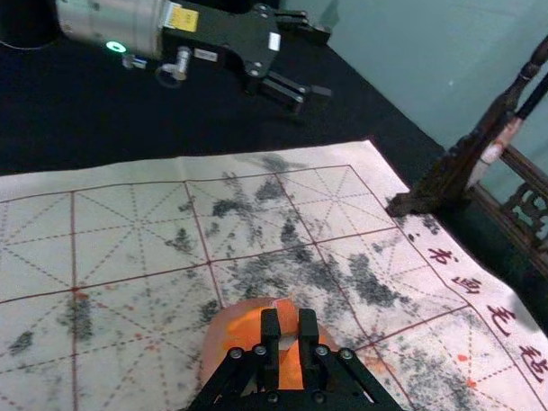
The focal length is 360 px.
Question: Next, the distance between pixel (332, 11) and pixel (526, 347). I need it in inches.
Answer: About 25.2 in.

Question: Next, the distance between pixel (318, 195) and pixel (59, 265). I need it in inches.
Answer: About 9.5 in.

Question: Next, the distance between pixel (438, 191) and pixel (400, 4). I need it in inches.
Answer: About 13.2 in.

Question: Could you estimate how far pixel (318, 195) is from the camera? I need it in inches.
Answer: About 14.7 in.

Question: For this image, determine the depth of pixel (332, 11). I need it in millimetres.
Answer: About 682 mm.

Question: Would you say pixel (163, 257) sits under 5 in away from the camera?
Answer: Nope.

